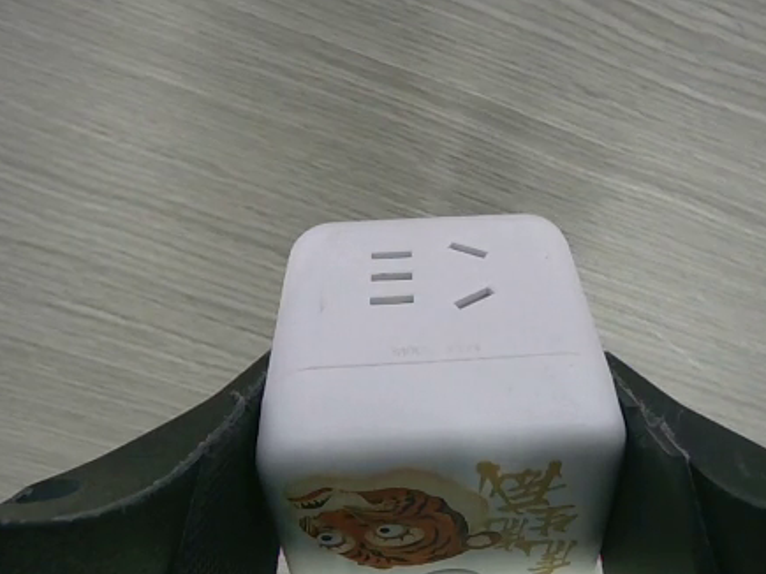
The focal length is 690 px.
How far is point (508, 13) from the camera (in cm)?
22.3
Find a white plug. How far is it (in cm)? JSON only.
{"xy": [441, 446], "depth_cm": 9.7}
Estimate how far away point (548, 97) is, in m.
0.229
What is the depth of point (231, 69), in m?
0.220
